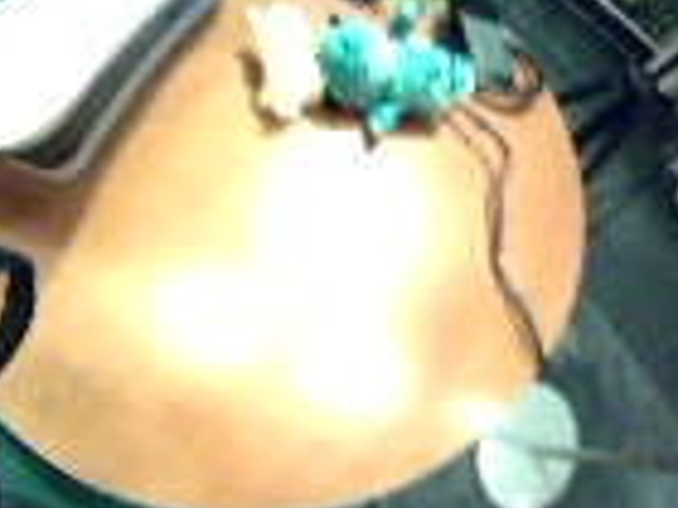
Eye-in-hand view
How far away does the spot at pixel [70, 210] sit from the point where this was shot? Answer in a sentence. It's 26.3 cm away.
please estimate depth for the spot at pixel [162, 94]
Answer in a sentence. I'd estimate 31.5 cm.
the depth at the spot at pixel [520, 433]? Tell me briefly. About 130.1 cm.
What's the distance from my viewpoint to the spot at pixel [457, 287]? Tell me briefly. Close to 32.8 cm.
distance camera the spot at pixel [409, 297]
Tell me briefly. About 31.3 cm.
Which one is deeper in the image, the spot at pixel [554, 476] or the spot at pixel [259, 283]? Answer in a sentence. The spot at pixel [554, 476] is more distant.
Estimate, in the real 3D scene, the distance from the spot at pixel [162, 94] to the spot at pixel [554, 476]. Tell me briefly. Straight line: 173.5 cm.
